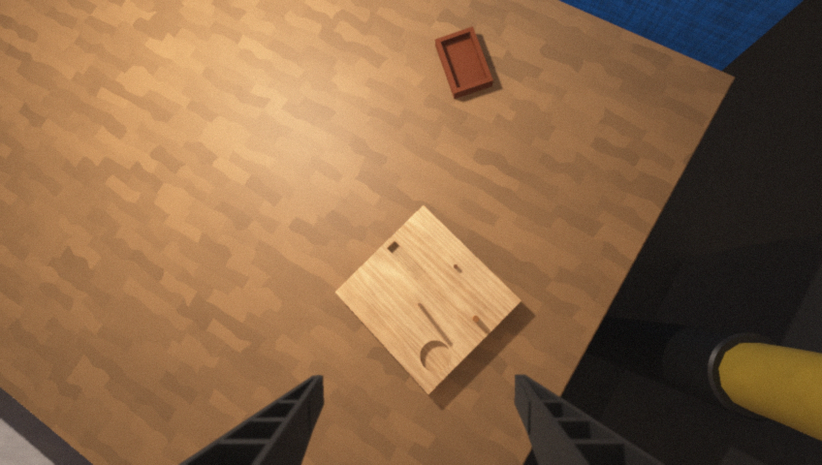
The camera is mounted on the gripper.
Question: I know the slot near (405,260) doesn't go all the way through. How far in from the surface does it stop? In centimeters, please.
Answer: 0.8

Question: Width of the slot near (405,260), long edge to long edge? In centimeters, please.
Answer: 1.3

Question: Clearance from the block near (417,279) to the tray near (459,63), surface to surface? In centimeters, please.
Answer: 15.1

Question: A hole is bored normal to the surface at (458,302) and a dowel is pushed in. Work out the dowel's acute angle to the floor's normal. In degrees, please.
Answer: 0

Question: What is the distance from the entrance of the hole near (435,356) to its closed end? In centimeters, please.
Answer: 0.8

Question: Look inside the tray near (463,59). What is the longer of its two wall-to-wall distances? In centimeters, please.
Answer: 7.0

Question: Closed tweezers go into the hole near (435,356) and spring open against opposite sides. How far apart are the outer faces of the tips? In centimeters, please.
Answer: 3.6

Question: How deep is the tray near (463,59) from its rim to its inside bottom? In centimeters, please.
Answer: 0.9

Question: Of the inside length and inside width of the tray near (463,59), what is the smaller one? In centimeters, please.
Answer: 4.0

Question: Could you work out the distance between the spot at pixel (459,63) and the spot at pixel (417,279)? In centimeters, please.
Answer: 28.9

